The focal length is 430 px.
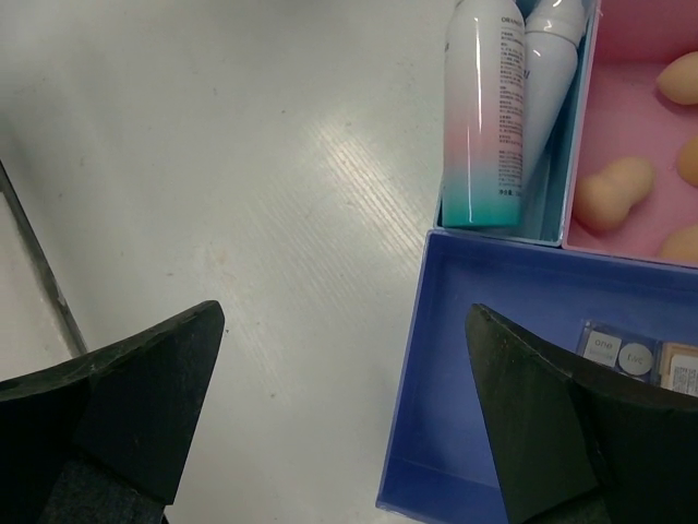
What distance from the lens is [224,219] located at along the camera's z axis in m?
0.38

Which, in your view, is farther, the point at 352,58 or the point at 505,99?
the point at 352,58

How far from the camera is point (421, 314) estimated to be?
0.28 meters

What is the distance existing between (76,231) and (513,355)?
0.45 metres

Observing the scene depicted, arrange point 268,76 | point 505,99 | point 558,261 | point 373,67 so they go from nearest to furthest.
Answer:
point 505,99, point 558,261, point 373,67, point 268,76

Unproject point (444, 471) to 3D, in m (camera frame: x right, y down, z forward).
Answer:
(0.062, 0.152, 0.305)

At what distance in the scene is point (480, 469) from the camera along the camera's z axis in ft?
0.98

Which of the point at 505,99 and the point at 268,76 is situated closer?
the point at 505,99

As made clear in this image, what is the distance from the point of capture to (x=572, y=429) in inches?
2.97

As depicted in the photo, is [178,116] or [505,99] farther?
[178,116]

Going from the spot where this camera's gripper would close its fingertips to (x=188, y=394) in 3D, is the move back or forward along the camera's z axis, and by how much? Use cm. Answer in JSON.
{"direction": "back", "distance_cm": 2.7}

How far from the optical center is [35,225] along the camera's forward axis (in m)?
0.44

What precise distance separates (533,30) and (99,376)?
0.28 meters

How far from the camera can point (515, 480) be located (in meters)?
0.10

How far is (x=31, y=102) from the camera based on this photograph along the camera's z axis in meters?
0.46

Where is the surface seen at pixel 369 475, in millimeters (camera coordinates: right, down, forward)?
(8, 163, 320)

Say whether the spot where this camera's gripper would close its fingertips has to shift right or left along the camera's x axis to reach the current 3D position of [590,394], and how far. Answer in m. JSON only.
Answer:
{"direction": "right", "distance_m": 0.045}

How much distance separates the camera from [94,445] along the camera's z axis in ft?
0.26

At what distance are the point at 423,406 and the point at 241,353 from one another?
0.16 m

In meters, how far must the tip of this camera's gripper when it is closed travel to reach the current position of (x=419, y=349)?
0.17

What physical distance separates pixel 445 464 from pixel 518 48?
274mm

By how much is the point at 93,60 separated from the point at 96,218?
17.5 centimetres

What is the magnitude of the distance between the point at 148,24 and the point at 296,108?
0.20 m

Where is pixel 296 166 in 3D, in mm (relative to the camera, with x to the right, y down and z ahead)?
(-54, -80, 372)

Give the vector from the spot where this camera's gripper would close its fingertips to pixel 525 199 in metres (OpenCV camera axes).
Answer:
(0.105, -0.055, 0.105)

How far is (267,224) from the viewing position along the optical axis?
371 millimetres

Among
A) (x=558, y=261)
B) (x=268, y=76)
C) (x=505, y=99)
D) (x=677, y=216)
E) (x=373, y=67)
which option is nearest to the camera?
(x=505, y=99)
